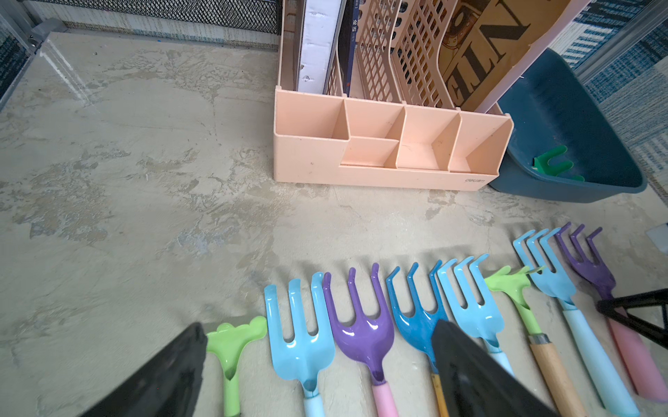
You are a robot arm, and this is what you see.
Find the distance between the green hand rake @ <548, 166> and the camera. Reply in plain English.
As far as I can tell, the green hand rake @ <548, 166> is 429 mm from the camera.
Find the distance between the teal storage box @ <564, 108> and the camera. Reply in plain English.
As far as I can tell, the teal storage box @ <564, 108> is 473 mm from the camera.
Find the distance between pixel <312, 128> and the camera. Reply in plain English.
As far as I can tell, pixel <312, 128> is 310 mm from the camera.
Find the distance between the purple hand rake @ <593, 267> and the camera. Reply in plain English.
As far as I can tell, the purple hand rake @ <593, 267> is 353 mm from the camera.
